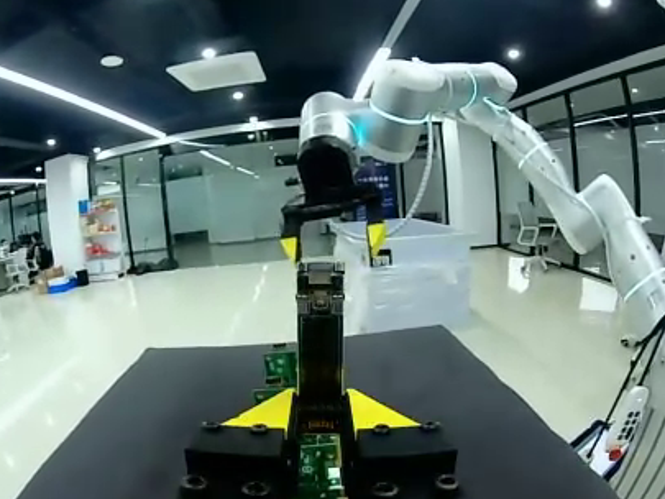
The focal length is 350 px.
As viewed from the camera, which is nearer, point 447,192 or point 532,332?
point 532,332

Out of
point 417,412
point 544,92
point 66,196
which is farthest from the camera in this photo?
point 66,196

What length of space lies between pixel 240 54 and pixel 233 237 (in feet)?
10.373

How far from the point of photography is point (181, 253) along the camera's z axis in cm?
538.8

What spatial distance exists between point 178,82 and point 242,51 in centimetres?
118.3

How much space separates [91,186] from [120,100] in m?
2.515

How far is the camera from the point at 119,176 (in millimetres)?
5218

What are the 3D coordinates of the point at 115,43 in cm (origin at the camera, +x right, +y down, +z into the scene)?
(-202.3, -196.8, 234.9)

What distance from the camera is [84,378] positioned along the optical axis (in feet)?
6.229

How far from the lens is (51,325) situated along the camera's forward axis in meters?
2.925

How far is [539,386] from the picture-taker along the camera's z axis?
1.589m

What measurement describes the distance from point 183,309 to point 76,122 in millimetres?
3485

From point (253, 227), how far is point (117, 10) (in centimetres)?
401.4

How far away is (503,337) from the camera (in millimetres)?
2286

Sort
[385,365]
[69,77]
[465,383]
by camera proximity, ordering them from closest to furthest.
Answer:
[465,383] < [385,365] < [69,77]

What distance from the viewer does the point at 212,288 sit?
4.217m

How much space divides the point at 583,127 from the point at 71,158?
26.678 feet

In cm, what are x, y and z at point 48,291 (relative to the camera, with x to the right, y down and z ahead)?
(-481.5, 65.1, 437.0)

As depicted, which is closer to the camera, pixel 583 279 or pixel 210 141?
pixel 583 279

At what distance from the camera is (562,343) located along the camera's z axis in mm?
2035

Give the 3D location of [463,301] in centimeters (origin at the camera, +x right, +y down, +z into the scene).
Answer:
(99.0, 38.3, 245.5)

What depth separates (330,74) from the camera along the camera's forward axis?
400.9 centimetres

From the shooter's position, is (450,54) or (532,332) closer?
(532,332)
